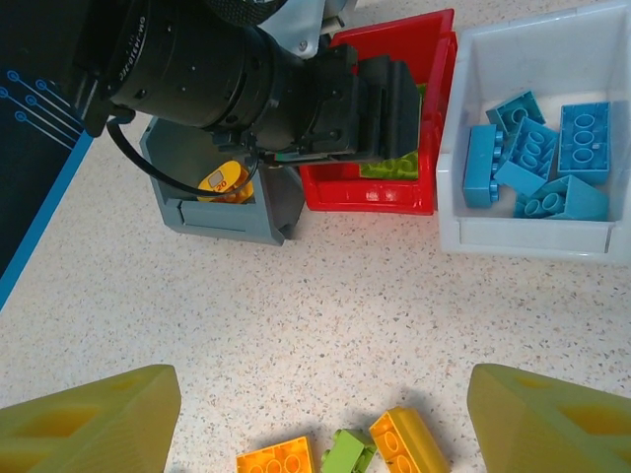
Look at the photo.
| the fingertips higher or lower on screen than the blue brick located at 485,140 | lower |
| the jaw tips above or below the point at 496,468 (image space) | above |
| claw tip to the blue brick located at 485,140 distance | 28.6 cm |
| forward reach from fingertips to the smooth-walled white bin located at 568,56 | 27.1 cm |
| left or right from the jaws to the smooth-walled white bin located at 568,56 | right |
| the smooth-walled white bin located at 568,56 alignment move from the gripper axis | right: 19.8 cm; up: 6.9 cm |
